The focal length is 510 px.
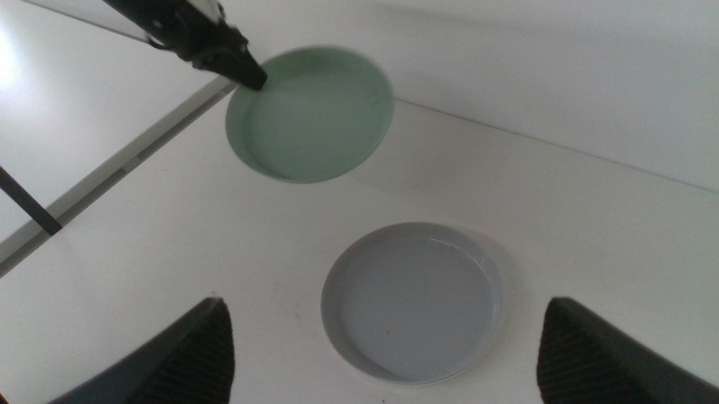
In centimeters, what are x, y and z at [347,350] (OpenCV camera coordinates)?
(-0.4, 14.0, 48.7)

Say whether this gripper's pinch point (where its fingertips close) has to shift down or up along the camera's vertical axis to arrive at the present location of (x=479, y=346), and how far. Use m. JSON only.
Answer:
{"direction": "down", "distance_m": 0.100}

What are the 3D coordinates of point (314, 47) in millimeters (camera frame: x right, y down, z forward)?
(-41, -171, 554)

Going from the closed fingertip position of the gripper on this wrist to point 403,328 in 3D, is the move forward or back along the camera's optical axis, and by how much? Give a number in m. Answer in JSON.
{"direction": "forward", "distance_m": 0.381}

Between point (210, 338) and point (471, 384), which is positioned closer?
point (210, 338)

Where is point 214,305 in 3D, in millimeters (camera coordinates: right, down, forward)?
(-30, 22, 109)

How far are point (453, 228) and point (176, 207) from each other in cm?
36.8

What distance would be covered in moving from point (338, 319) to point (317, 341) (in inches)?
1.20

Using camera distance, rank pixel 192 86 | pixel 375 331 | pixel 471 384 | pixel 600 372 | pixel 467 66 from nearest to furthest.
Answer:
pixel 600 372
pixel 471 384
pixel 375 331
pixel 467 66
pixel 192 86

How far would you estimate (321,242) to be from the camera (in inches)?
23.52

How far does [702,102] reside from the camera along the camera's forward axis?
1.648 ft

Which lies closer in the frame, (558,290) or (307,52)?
(558,290)

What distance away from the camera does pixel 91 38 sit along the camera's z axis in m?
1.081

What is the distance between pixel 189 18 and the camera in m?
0.462

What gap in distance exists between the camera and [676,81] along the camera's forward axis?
503mm

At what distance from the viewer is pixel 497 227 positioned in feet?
1.880

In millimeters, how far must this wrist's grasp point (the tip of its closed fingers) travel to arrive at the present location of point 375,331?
394

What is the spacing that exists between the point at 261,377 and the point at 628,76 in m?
0.482

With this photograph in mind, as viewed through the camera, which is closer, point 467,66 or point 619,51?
point 619,51

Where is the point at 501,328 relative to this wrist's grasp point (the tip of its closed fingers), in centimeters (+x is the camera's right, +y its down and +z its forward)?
(13.7, 8.7, 37.1)

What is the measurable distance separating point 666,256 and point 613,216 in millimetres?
67

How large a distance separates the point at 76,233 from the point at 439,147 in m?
0.495

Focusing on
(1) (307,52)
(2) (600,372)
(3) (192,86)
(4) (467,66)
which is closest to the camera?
(2) (600,372)

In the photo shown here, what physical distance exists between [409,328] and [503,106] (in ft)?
1.065

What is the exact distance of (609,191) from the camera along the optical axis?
58.2 centimetres

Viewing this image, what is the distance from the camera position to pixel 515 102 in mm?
641

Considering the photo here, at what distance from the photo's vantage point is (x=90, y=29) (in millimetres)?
1116
